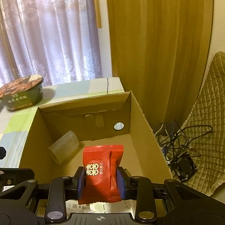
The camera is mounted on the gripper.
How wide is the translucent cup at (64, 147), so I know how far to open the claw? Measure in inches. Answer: Somewhere near 1.9 in.
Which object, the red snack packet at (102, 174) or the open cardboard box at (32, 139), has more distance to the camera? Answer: The open cardboard box.
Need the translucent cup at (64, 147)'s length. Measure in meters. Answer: 0.080 m.
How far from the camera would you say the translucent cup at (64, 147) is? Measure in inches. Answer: The camera is 14.1 in from the translucent cup at (64, 147).
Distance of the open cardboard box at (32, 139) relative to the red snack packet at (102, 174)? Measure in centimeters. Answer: 19.3 cm or so.
